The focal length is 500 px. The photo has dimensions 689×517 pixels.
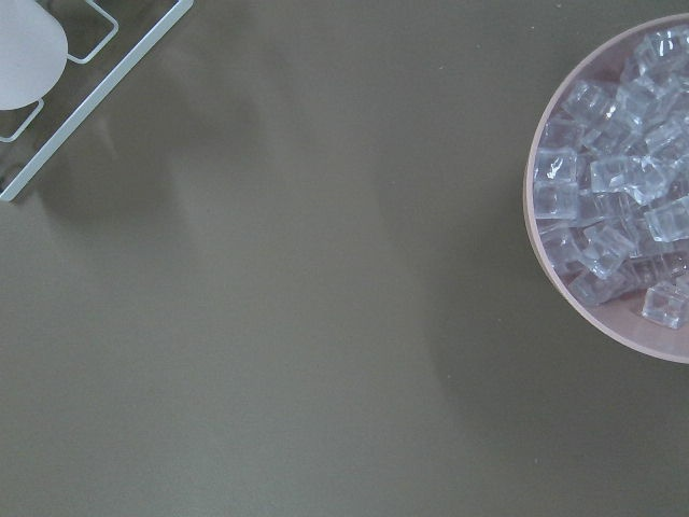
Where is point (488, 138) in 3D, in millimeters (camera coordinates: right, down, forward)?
(110, -94, 384)

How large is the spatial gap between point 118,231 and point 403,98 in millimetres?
251

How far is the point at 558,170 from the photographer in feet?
0.978

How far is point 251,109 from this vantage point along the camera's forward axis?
398mm

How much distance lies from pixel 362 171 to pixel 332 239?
0.190ft

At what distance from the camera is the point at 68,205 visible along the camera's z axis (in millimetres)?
411

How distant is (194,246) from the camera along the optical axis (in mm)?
403

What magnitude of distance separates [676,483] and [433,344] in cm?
21.0

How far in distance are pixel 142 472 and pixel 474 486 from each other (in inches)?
10.50

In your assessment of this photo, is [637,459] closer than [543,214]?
No

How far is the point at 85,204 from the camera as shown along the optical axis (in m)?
0.410

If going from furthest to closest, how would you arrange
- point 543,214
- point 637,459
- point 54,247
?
point 54,247, point 637,459, point 543,214

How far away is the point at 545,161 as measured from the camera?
297mm

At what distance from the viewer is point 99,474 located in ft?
1.353

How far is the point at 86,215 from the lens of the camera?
1.344 feet

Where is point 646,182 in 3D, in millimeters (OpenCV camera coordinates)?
(191, -50, 316)

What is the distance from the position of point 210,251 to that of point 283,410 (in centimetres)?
14.0

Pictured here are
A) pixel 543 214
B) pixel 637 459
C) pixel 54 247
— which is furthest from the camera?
pixel 54 247

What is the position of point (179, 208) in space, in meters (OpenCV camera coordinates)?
(-0.133, -0.043, 0.404)

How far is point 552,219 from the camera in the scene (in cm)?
30.2

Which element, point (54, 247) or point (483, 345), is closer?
point (483, 345)

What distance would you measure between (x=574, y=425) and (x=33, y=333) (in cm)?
44.0

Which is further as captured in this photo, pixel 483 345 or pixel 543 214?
pixel 483 345
